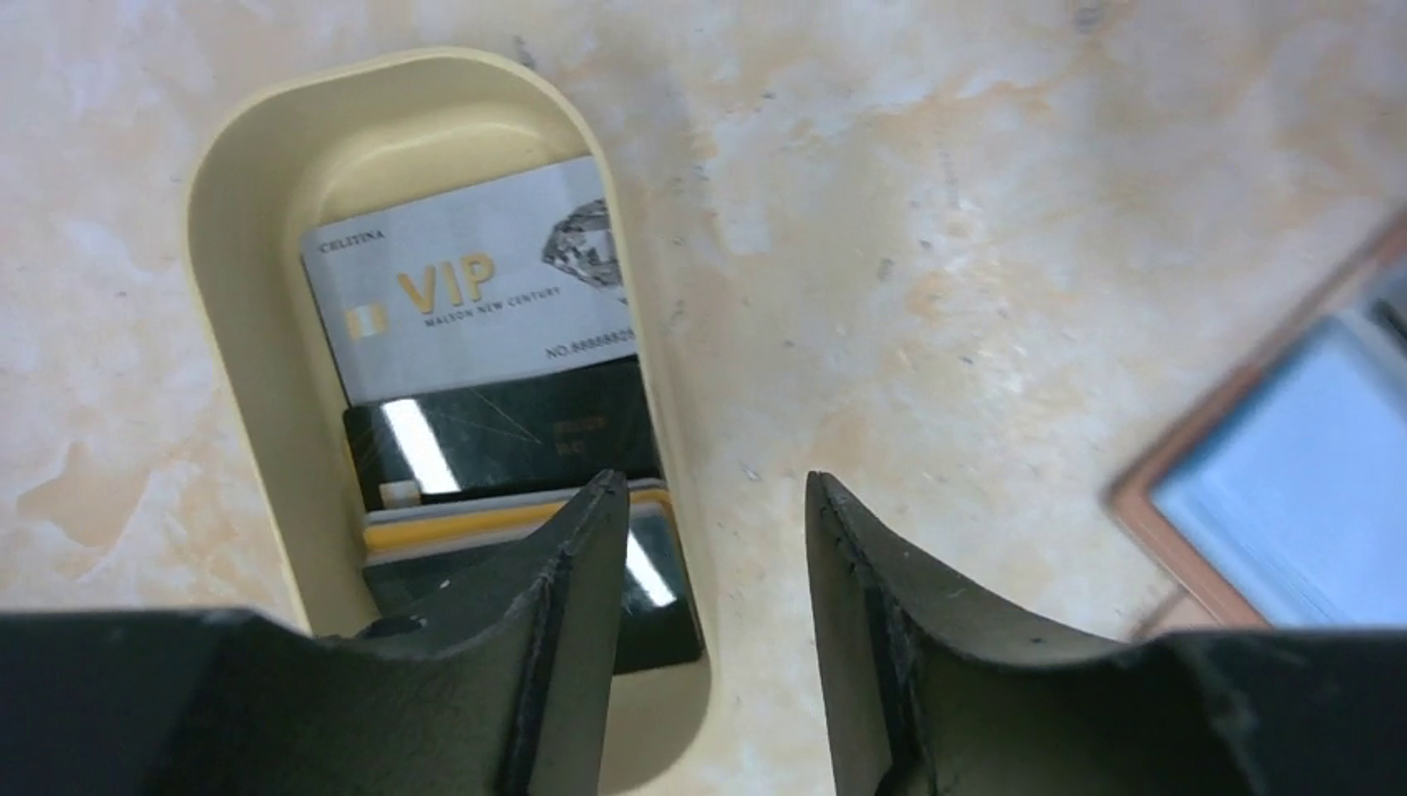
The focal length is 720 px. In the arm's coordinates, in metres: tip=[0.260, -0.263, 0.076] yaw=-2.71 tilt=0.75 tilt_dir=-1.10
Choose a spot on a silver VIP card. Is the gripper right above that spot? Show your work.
Silver VIP card: at (472, 299)
Spot straight below the gripper: (723, 437)
Offset right in the image ≈ -0.069 m
Offset up in the image ≈ 0.039 m
Image right, in the arm's axes = (cos(yaw), sin(yaw)) = (cos(-2.71), sin(-2.71)) = (-0.908, -0.418)
Image up, in the arm's axes = (-sin(yaw), cos(yaw)) = (0.418, -0.908)
Move = offset right × image right + offset up × image up = -0.069 × (-0.908, -0.418) + 0.039 × (0.418, -0.908) = (0.079, -0.007) m
Goal = tip + move = (0.260, -0.263) + (0.079, -0.007) = (0.339, -0.270) m
Length of the move = √(0.079² + (-0.007)²) = 0.079 m
Lined up (within 0.02 m)? 0.079 ≥ 0.02, so no
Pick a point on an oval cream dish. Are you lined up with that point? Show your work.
Oval cream dish: at (216, 166)
Spot straight below the gripper: (723, 437)
Offset right in the image ≈ -0.118 m
Offset up in the image ≈ 0.070 m
Image right, in the arm's axes = (cos(yaw), sin(yaw)) = (cos(-2.71), sin(-2.71)) = (-0.908, -0.418)
Image up, in the arm's axes = (-sin(yaw), cos(yaw)) = (0.418, -0.908)
Move = offset right × image right + offset up × image up = -0.118 × (-0.908, -0.418) + 0.070 × (0.418, -0.908) = (0.136, -0.014) m
Goal = tip + move = (0.260, -0.263) + (0.136, -0.014) = (0.396, -0.277) m
Length of the move = √(0.136² + (-0.014)²) = 0.137 m
Lined up (within 0.02 m)? 0.137 ≥ 0.02, so no
